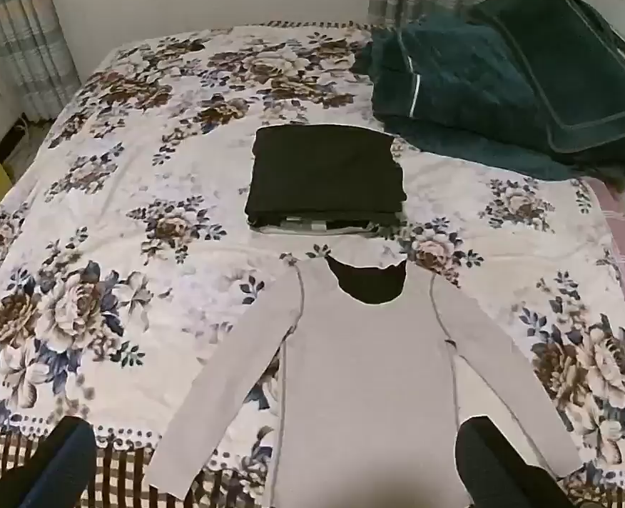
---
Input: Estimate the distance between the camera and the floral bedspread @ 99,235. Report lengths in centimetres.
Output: 93.3 cm
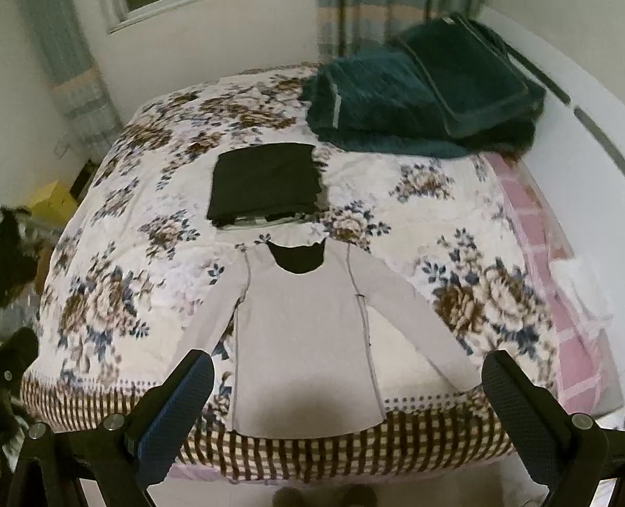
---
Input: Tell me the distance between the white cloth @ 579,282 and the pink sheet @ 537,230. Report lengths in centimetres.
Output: 22.6 cm
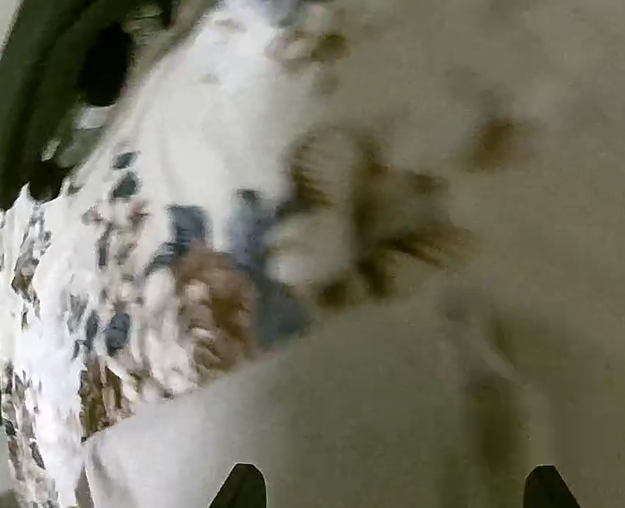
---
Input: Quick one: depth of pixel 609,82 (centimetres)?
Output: 13.2 cm
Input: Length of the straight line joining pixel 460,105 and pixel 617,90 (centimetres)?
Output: 6.2 cm
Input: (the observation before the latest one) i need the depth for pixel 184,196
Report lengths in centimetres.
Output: 101.3 cm
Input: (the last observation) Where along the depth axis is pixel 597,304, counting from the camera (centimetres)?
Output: 12.6 cm
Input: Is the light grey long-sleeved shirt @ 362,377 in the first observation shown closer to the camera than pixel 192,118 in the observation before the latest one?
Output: yes
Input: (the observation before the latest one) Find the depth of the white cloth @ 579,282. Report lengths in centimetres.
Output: 69.8 cm
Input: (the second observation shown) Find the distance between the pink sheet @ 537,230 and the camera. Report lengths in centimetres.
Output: 84.2 cm
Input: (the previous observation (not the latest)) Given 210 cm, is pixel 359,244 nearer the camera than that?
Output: yes
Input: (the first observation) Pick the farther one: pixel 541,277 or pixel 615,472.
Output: pixel 541,277
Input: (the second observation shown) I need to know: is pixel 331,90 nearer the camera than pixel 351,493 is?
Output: no
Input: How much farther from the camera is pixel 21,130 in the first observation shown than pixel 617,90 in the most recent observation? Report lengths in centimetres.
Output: 189.8 cm
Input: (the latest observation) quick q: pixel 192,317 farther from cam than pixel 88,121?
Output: no
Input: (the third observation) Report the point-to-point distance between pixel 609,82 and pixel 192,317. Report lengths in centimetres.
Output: 24.4 cm
